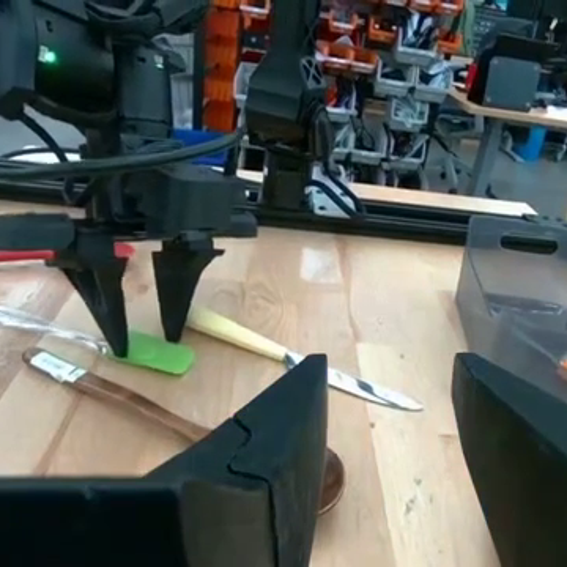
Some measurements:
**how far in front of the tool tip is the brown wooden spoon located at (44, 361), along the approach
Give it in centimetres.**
20.7 centimetres

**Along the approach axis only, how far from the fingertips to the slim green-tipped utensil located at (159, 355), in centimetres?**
22.9 centimetres

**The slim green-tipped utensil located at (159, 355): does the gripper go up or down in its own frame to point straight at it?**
down

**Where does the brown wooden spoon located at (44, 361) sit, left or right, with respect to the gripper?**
left

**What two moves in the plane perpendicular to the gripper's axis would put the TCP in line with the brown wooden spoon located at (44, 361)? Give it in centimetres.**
left: 21.1 centimetres, down: 11.1 centimetres

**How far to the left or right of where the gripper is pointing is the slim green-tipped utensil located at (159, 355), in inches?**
left: 5.5 inches

